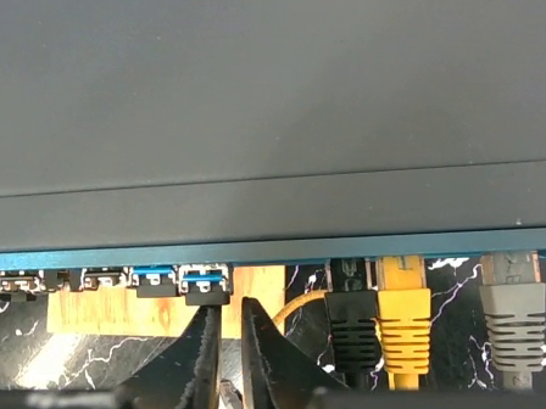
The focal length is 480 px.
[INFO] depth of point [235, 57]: 13 centimeters.
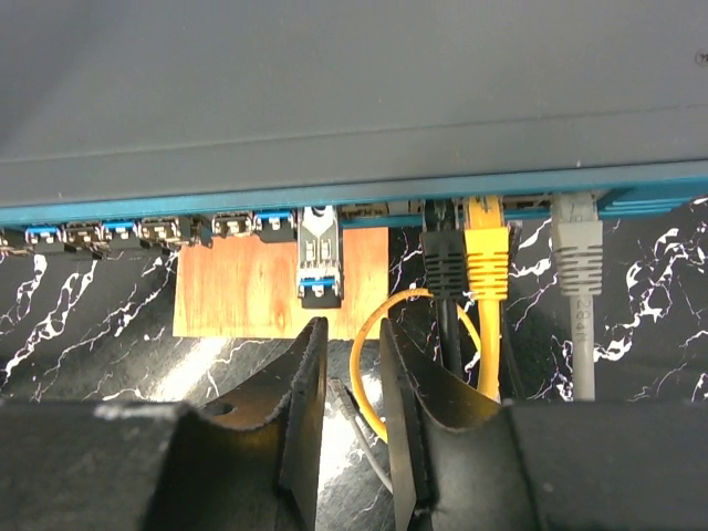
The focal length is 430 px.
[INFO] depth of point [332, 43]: 14 centimeters.
